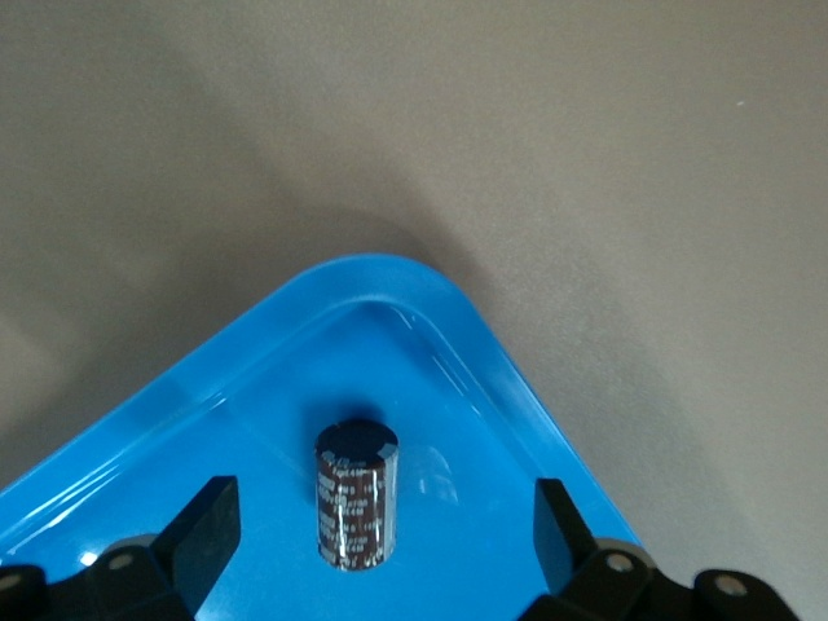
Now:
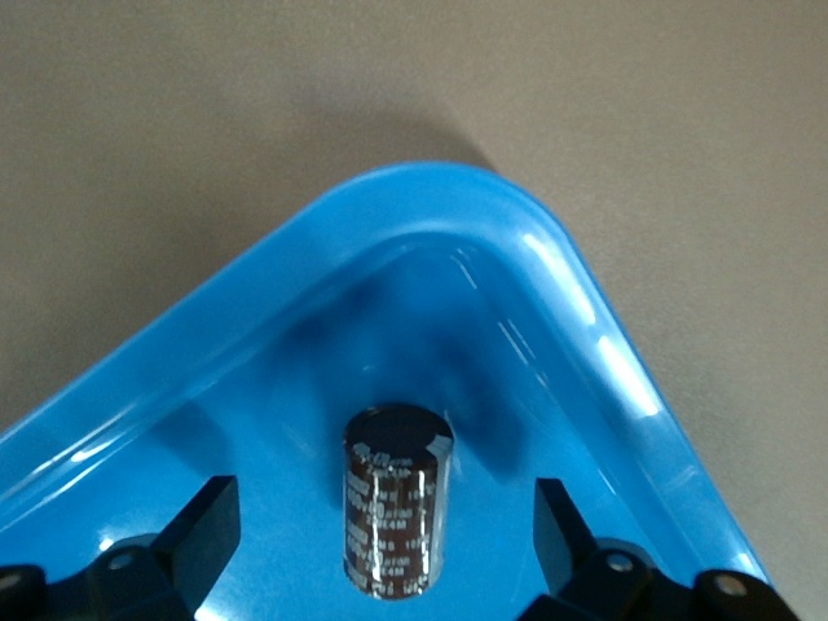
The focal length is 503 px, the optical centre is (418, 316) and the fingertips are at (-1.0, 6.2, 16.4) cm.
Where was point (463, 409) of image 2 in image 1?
[407, 424]
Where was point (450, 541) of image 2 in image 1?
[402, 525]
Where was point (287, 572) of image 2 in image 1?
[273, 558]
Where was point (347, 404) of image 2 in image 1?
[317, 421]
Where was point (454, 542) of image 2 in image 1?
[405, 526]
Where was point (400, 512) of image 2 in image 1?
[359, 502]
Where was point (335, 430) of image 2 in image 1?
[308, 442]
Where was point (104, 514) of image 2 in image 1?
[104, 526]
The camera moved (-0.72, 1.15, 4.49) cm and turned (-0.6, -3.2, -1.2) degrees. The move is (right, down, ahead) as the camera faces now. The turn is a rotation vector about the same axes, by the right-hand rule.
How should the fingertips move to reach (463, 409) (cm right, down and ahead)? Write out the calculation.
In image 1: (407, 424)
Lens distortion: small
With the camera's turn undone = (407, 424) rotated by (0.6, 3.2, 1.2) degrees = (433, 419)
Shift in x = 433 - 463 = -30 px
Pixels from centre = 433 - 418 = 15 px
Depth = (focal length * move right - pixels from centre * move ahead) / shift = (503 * (-0.72) - 15 * 4.49) / (-30) = (-362.16 - 67.35) / (-30) = -429.51 / (-30) = 14.3 cm
Right of the camera = (x - centre x) * depth / focal length = (463 - 418) * 14.3 / 503 = 1.3 cm
Down from the camera = (y - centre y) * depth / focal length = (409 - 316) * 14.3 / 503 = 2.6 cm
Offset = (right, down, depth) - fingertips = (1.3, 2.6, 14.3) - (-1.0, 6.2, 16.4) = (2.3, -3.6, -2.1) cm
Between the fingers? no
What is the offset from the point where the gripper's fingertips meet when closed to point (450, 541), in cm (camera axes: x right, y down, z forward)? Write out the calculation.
In image 1: (402, 525)
Lens distortion: small
With the camera's turn undone = (402, 525) rotated by (0.6, 3.2, 1.2) degrees = (426, 519)
Shift in x = 426 - 450 = -24 px
Pixels from centre = 426 - 418 = 8 px
Depth = (focal length * move right - pixels from centre * move ahead) / shift = (503 * (-0.72) - 8 * 4.49) / (-24) = (-362.16 - 35.92) / (-24) = -398.08 / (-24) = 16.6 cm
Right of the camera = (x - centre x) * depth / focal length = (450 - 418) * 16.6 / 503 = 1.1 cm
Down from the camera = (y - centre y) * depth / focal length = (541 - 316) * 16.6 / 503 = 7.4 cm
Offset = (right, down, depth) - fingertips = (1.1, 7.4, 16.6) - (-1.0, 6.2, 16.4) = (2.1, 1.2, 0.2) cm
Between the fingers? maybe
